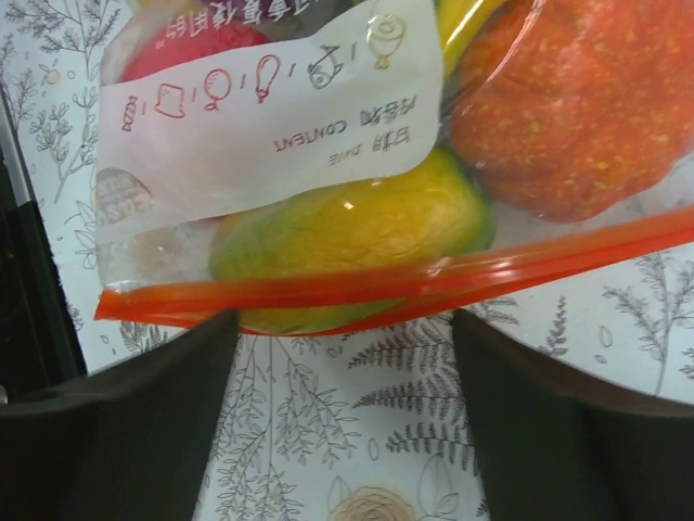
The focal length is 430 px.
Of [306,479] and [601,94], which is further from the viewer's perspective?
[306,479]

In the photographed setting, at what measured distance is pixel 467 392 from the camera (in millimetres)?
127

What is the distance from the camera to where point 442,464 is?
0.597 feet

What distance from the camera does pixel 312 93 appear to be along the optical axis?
0.382 feet

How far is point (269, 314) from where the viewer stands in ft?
0.484

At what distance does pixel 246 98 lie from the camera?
121 millimetres

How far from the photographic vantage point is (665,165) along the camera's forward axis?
0.135 meters

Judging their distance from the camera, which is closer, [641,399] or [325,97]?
[641,399]

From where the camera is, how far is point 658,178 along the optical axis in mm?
139

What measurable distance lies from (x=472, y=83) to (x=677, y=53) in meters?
0.059

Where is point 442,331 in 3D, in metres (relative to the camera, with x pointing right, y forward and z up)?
(0.042, 0.189, -0.029)

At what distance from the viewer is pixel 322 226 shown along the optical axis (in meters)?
0.133

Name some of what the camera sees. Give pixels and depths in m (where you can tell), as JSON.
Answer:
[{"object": "white label", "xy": [270, 109], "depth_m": 0.121}, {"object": "red zip strip", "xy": [434, 276]}]

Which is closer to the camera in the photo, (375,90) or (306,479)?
(375,90)

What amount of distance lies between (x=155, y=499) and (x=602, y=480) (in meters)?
0.082

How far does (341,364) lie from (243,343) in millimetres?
50

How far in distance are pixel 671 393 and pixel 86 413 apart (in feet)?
0.650

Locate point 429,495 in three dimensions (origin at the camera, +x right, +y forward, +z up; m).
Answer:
(0.035, 0.182, -0.099)
